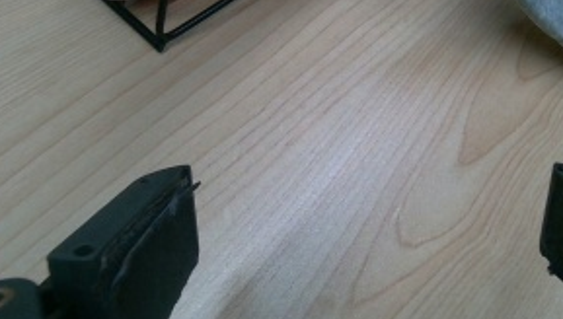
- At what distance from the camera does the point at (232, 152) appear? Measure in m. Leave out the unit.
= 0.167
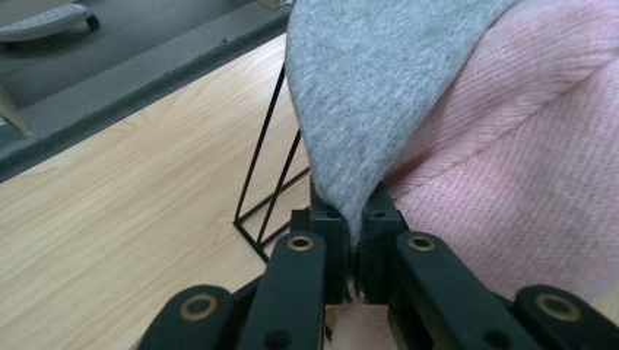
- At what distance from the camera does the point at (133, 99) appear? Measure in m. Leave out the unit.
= 1.190
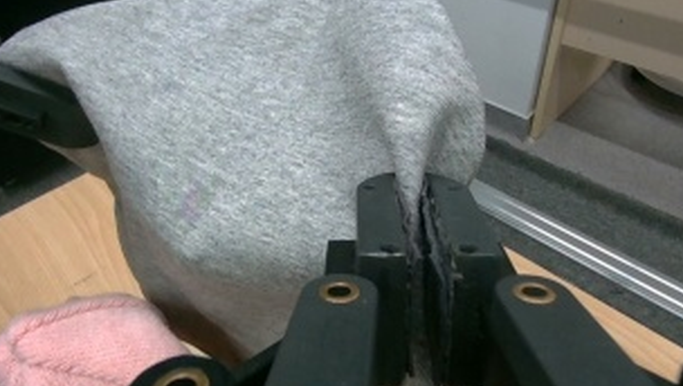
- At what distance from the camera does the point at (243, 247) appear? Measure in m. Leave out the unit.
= 0.132
